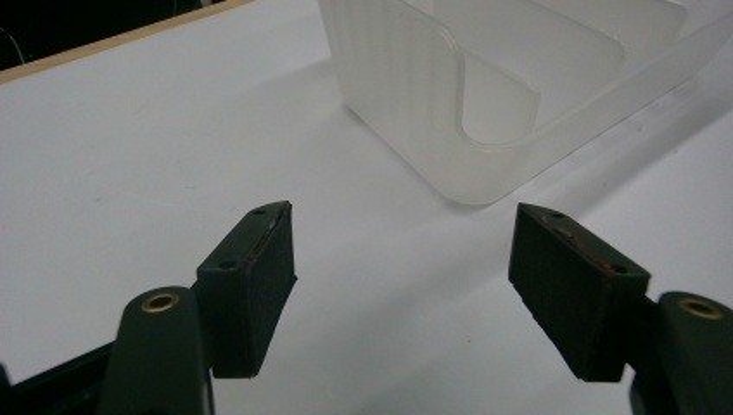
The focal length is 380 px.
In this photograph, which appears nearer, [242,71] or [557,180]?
[557,180]

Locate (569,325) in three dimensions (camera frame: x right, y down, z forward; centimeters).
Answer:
(4.2, 2.4, 7.7)

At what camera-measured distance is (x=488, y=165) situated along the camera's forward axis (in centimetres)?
15.9

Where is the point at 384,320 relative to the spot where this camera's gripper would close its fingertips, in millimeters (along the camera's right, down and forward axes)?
(-2, 41, 48)

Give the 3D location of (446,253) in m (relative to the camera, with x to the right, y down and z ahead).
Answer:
(0.038, 0.022, 0.180)

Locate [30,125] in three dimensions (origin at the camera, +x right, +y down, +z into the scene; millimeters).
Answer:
(-233, -57, 258)

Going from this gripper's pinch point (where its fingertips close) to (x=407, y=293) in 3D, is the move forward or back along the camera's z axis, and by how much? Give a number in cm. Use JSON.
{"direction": "forward", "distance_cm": 5.5}

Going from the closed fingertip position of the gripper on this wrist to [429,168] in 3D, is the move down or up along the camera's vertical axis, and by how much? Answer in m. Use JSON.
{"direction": "up", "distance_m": 0.027}

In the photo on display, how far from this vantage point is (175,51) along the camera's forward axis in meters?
0.308

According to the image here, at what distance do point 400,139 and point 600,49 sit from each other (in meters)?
0.107

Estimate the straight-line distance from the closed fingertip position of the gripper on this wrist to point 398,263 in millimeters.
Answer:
67

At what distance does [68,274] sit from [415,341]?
17.3cm

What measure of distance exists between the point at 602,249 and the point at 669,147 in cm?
19.3

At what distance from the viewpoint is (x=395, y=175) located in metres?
0.212

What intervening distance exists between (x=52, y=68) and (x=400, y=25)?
12.26 inches

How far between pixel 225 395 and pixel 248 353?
0.313 ft

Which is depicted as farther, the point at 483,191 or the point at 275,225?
the point at 483,191

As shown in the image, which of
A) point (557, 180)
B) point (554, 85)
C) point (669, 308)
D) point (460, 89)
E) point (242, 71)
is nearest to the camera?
point (669, 308)

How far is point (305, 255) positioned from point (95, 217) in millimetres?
123

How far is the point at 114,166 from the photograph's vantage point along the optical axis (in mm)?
229

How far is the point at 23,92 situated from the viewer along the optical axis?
282mm

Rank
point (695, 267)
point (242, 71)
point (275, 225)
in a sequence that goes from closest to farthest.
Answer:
1. point (275, 225)
2. point (695, 267)
3. point (242, 71)

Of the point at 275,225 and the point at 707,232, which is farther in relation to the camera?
the point at 707,232

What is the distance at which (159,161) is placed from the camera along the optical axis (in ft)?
0.753

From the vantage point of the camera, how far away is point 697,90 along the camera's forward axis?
0.241 meters

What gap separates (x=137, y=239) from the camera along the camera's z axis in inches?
7.69

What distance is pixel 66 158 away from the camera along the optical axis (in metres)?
0.236
